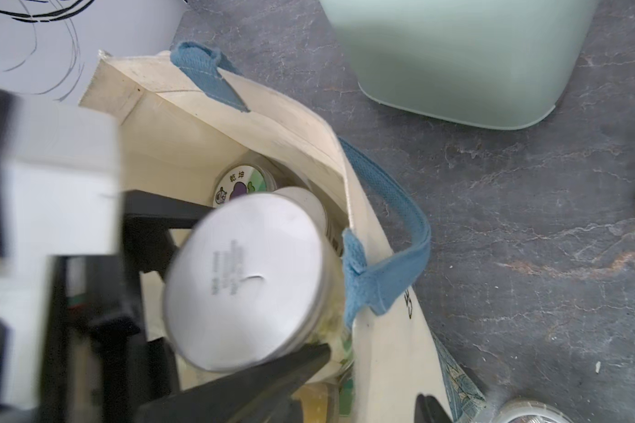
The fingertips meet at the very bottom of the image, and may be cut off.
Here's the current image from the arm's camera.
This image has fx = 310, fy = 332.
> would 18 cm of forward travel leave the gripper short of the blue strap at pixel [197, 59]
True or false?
False.
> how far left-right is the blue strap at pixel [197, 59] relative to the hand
9.3 cm left.
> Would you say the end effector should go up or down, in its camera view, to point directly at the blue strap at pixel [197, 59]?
Up.
